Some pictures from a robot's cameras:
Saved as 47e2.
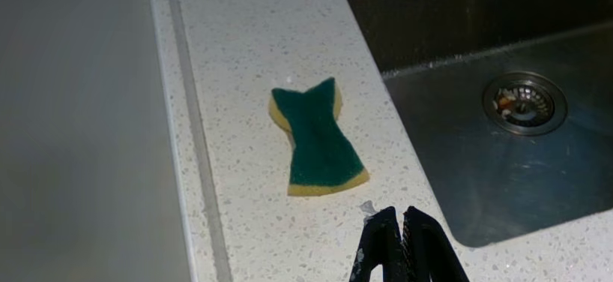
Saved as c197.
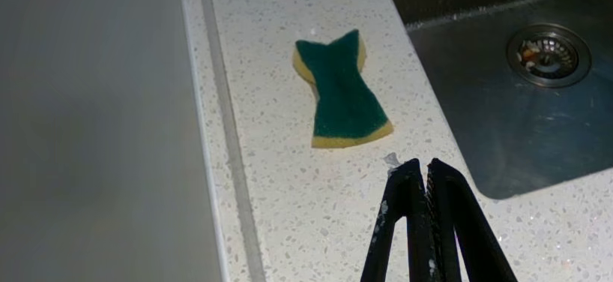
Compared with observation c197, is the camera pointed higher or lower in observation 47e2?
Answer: higher
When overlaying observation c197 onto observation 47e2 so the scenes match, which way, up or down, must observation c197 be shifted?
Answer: down
